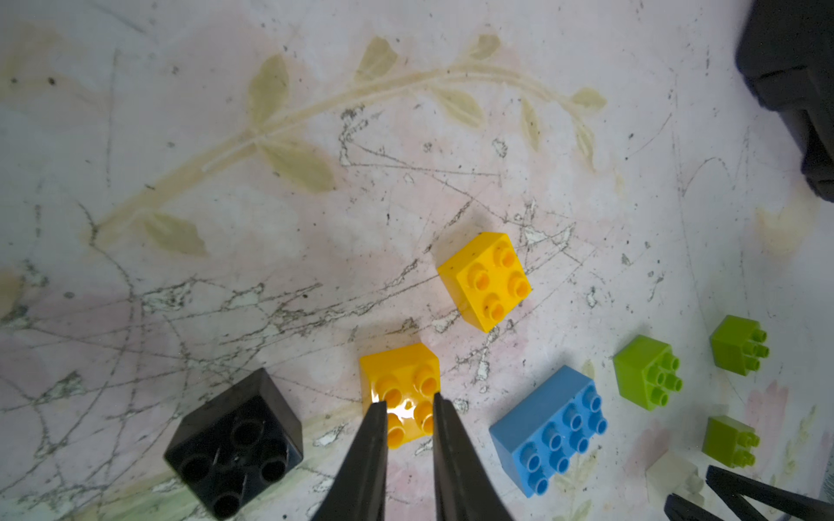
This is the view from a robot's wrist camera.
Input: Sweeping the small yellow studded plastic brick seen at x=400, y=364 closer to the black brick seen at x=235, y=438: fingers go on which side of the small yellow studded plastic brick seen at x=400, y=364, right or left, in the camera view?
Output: right
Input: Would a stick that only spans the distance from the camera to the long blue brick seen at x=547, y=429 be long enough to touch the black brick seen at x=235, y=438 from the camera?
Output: yes
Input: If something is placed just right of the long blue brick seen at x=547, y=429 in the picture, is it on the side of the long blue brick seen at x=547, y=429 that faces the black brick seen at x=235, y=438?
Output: no
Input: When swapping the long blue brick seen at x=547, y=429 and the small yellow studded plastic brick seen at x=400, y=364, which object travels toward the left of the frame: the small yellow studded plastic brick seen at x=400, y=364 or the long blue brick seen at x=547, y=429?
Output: the long blue brick
